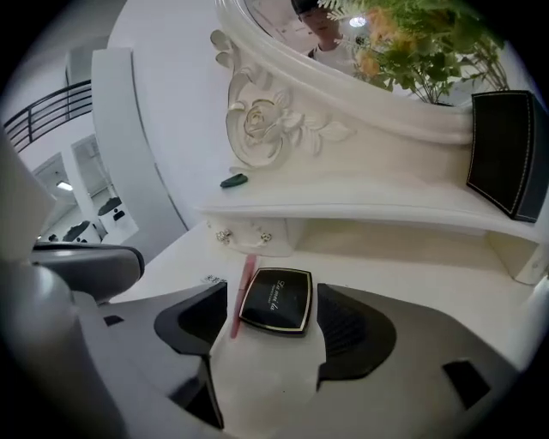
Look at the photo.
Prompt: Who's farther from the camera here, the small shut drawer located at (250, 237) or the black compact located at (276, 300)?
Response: the small shut drawer

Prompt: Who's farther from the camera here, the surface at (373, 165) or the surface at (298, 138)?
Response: the surface at (298, 138)

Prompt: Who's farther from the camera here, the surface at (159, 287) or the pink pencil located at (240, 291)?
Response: the surface at (159, 287)

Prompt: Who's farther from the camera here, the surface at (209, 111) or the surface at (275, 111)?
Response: the surface at (209, 111)

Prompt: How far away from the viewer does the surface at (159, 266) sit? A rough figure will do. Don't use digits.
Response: twenty-two centimetres

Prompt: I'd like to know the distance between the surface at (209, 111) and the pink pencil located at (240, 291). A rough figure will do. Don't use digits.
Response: forty centimetres

